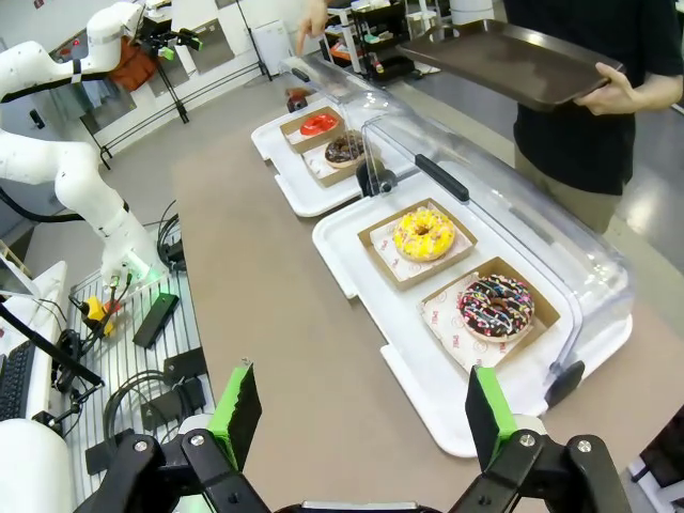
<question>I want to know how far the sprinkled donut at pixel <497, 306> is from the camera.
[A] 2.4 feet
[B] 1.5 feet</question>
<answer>[B] 1.5 feet</answer>
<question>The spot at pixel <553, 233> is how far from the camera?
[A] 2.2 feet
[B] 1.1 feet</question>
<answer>[B] 1.1 feet</answer>
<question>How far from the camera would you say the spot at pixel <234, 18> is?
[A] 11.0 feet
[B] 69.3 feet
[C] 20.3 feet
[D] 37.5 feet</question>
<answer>[A] 11.0 feet</answer>
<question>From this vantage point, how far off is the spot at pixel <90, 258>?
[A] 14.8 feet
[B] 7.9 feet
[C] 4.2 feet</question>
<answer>[B] 7.9 feet</answer>
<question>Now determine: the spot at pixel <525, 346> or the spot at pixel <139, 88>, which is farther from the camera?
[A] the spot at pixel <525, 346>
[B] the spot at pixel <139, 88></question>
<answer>[B] the spot at pixel <139, 88></answer>
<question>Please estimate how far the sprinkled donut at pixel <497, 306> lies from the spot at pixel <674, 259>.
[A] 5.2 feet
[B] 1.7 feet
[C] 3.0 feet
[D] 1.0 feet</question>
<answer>[A] 5.2 feet</answer>
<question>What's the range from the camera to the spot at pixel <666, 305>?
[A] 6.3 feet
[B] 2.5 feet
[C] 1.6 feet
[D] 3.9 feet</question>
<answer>[D] 3.9 feet</answer>
